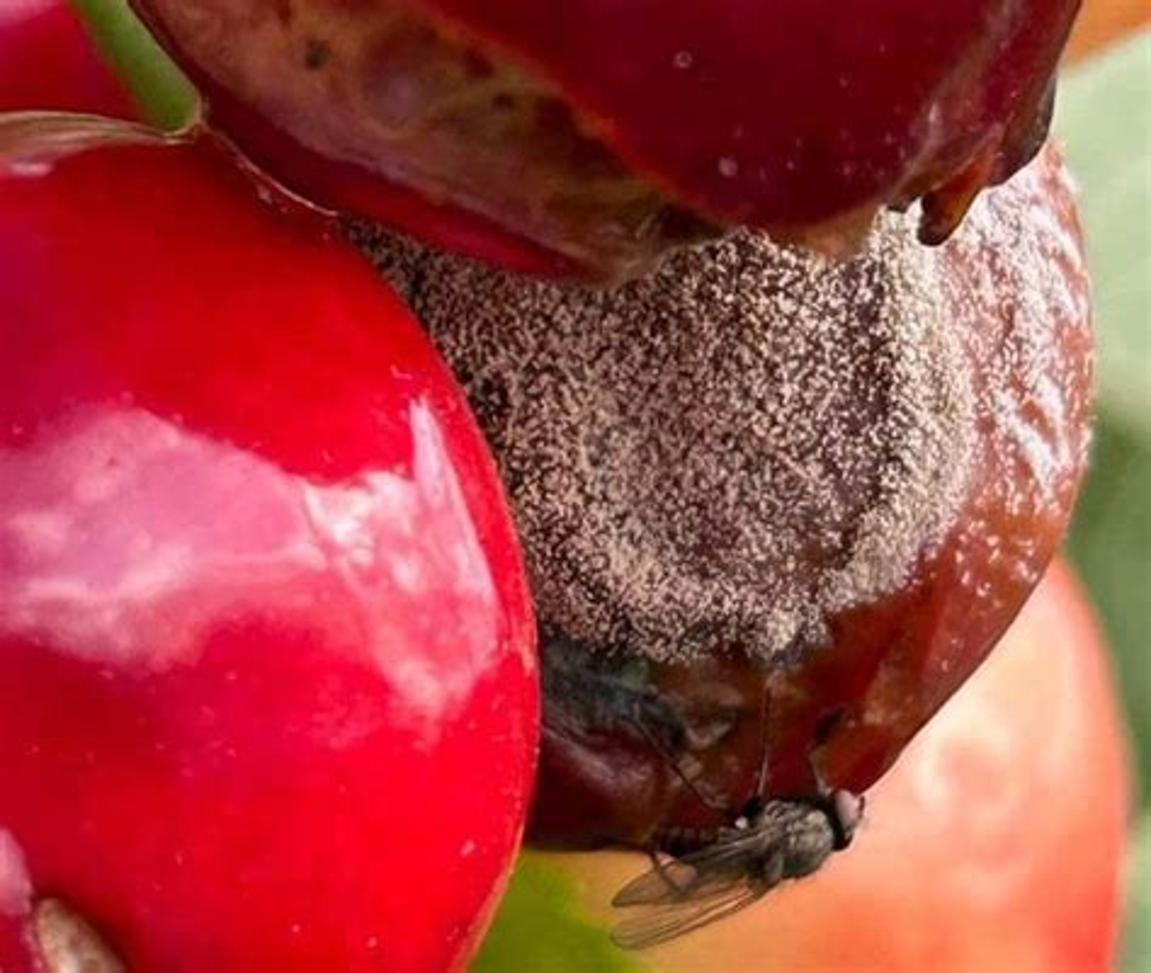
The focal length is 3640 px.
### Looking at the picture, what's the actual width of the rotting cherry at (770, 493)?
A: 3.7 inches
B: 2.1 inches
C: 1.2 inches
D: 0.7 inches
D

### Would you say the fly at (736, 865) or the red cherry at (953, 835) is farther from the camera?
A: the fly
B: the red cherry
B

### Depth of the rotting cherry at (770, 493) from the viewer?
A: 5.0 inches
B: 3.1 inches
B

